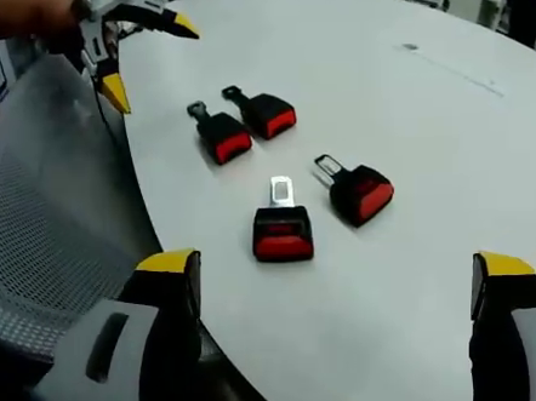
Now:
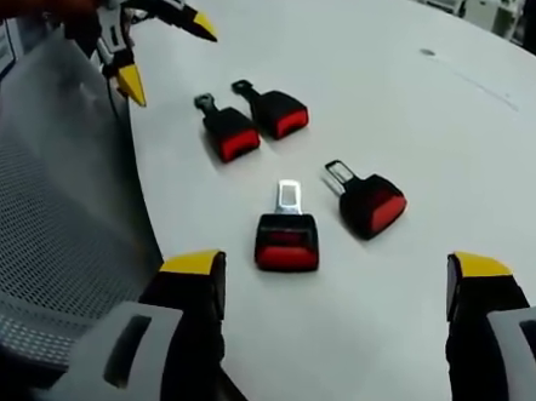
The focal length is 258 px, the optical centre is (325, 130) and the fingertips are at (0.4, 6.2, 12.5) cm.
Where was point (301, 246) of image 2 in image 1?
[295, 236]
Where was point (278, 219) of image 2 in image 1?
[272, 213]
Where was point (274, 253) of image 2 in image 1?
[270, 244]
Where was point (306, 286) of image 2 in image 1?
[302, 274]
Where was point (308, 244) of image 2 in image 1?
[302, 234]
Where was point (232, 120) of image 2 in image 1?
[224, 124]
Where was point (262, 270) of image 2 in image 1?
[260, 261]
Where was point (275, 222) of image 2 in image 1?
[270, 215]
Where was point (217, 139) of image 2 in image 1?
[211, 144]
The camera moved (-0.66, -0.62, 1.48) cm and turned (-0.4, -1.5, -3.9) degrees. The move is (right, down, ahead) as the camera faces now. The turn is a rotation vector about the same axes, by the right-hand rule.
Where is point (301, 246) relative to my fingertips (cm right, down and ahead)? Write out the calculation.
Match in image 1: (295, 236)
Lens distortion: too large to triangulate
Depth by eye ≈ 18.5 cm
Right of the camera ≈ -1.9 cm
Down from the camera ≈ 9.0 cm
From the fingertips = (right, down, depth) − fingertips = (-1.9, 9.0, 18.5) − (0.4, 6.2, 12.5) = (-2.3, 2.8, 6.0) cm
Between the fingers? no
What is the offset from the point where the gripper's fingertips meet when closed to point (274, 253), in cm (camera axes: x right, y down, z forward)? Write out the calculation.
Match in image 1: (270, 244)
Lens distortion: too large to triangulate
Depth by eye ≈ 18.1 cm
Right of the camera ≈ -3.9 cm
Down from the camera ≈ 9.5 cm
From the fingertips = (right, down, depth) − fingertips = (-3.9, 9.5, 18.1) − (0.4, 6.2, 12.5) = (-4.3, 3.3, 5.6) cm
Between the fingers? no
